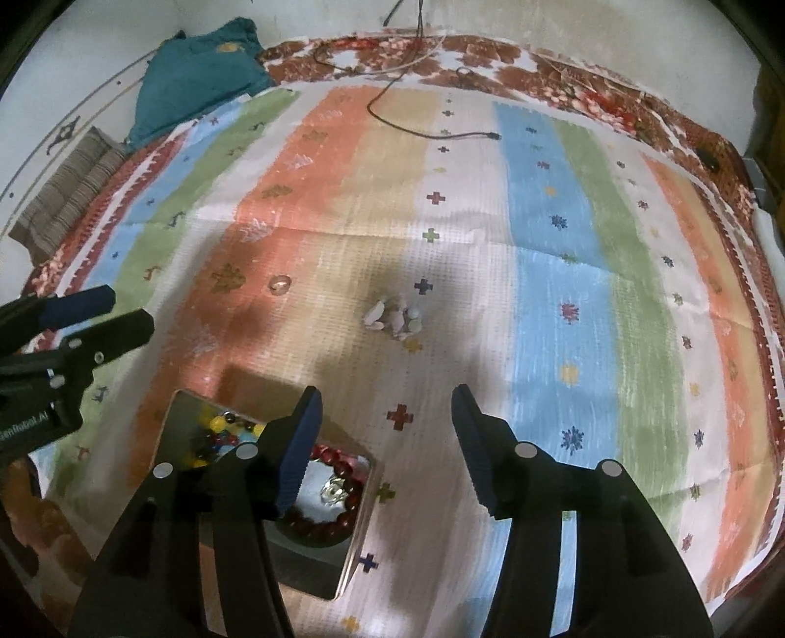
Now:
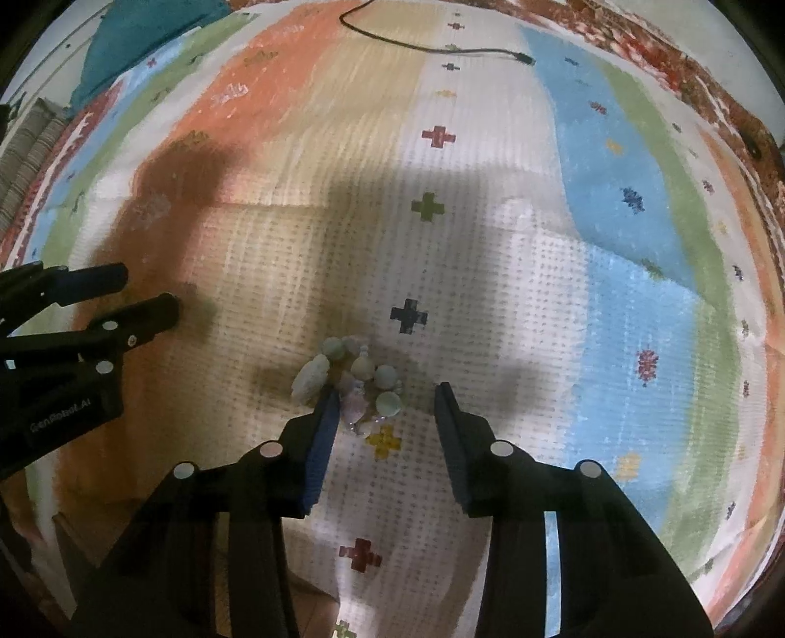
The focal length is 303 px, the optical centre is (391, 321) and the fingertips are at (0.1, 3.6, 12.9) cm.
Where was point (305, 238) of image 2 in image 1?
[366, 250]
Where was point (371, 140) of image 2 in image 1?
[398, 200]
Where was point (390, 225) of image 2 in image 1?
[412, 244]
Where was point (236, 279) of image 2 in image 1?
[326, 270]
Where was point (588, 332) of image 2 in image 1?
[519, 290]
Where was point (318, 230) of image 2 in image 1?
[373, 247]
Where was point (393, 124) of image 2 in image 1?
[410, 190]
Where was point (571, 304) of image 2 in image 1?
[508, 276]
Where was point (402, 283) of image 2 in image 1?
[418, 271]
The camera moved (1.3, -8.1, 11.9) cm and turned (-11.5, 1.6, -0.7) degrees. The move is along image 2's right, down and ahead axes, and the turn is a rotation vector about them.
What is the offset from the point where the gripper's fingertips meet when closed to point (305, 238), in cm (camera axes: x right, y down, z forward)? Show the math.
Same point in image 1: (366, 250)
Lens distortion: small
Without the rotation = (366, 250) rotated by (11.5, -1.6, 0.7) degrees = (357, 181)
Shift in y = 181 − 238 = -57 px
Pixels from centre = 181 − 321 = -140 px
Depth = (focal length × move down − pixels from centre × move ahead) / shift = (303 × (-8.1) − (-140) × 11.9) / (-57) = (-2454.3 − (-1666)) / (-57) = -788.3 / (-57) = 13.8 cm
Right of the camera ≈ -4.1 cm
Down from the camera ≈ -4.0 cm
From the fingertips = (right, down, depth) − fingertips = (-4.1, -4.0, 13.8) − (0.1, 3.6, 12.9) = (-4.2, -7.6, 0.9) cm
Would the fingertips close on that exact spot? no
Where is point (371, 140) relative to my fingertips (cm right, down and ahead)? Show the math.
Same point in image 1: (398, 200)
Lens distortion: too large to triangulate
Estimated depth ≈ 15.9 cm
Right of the camera ≈ -1.2 cm
Down from the camera ≈ -11.0 cm
From the fingertips = (right, down, depth) − fingertips = (-1.2, -11.0, 15.9) − (0.1, 3.6, 12.9) = (-1.3, -14.6, 3.0) cm
Would the fingertips close on that exact spot? no
